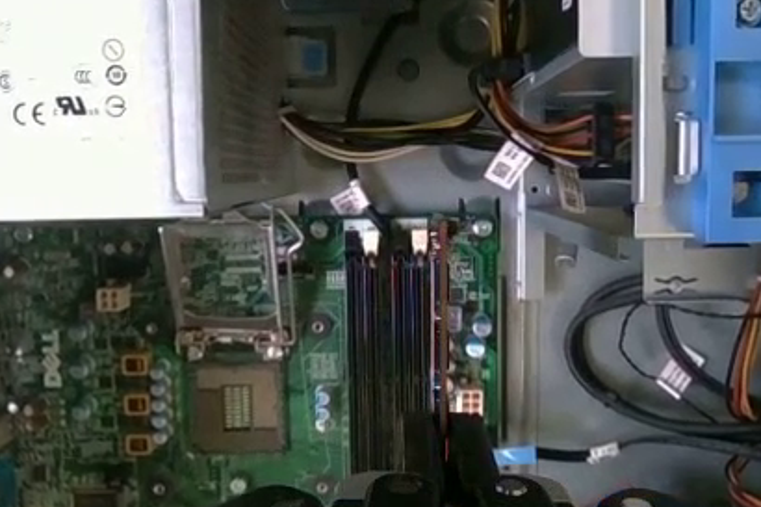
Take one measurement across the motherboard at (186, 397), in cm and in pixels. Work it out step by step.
Actual size ≈ 22.2 cm
Edges: (8, 408), (500, 379)
Apparent size = sqrt((500 - 8)^2 + (408 - 379)^2) = 493 px
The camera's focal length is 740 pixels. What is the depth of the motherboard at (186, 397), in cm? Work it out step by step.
Distance from the camera = focal length * actual size / apparent size = 740 * 22.2 / 493 = 33.3 cm
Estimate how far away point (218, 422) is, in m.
0.329
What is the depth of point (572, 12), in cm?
18.3
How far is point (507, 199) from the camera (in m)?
0.330
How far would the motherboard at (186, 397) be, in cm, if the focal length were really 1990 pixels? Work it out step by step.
Distance from the camera = focal length * actual size / apparent size = 1990 * 22.2 / 493 = 89.6 cm
